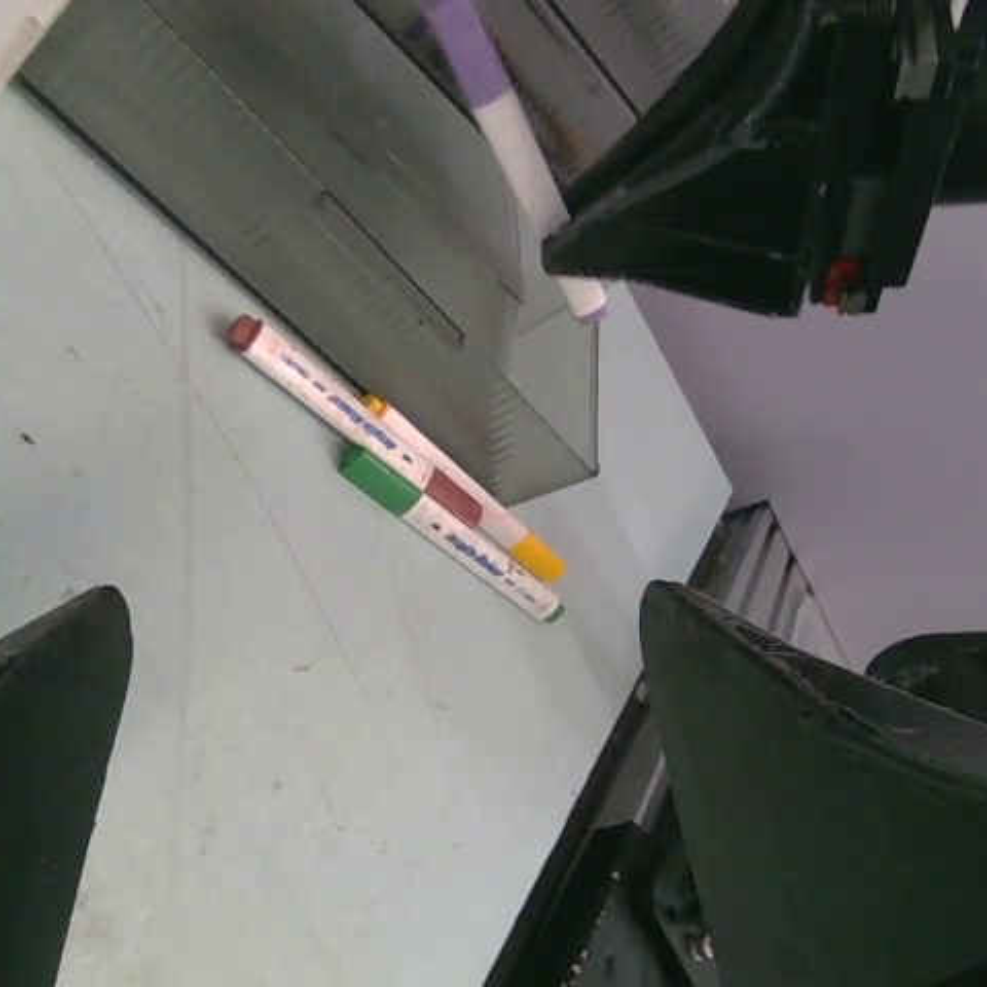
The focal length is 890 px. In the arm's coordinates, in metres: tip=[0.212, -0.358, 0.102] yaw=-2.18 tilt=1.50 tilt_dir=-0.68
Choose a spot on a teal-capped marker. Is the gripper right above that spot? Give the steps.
Teal-capped marker: pixel (364, 471)
Going straight down, the gripper lands at: (78, 731)
Error right in the picture ≈ 0.082 m
Error up in the picture ≈ 0.111 m
Picture right, in the arm's axes = (cos(yaw), sin(yaw)) = (cos(-2.18), sin(-2.18)) = (-0.572, -0.820)
Picture up, in the arm's axes = (-sin(yaw), cos(yaw)) = (0.820, -0.572)
Move = error right * picture right + error up * picture up = 0.082 * (-0.572, -0.820) + 0.111 * (0.820, -0.572) = (0.044, -0.131) m
New position = tip + move = (0.212, -0.358) + (0.044, -0.131) = (0.256, -0.489) m
Distance to move = sqrt(0.044^2 + (-0.131)^2) = 0.138 m
Lined up (within 0.02 m)? 0.138 >= 0.02, so no
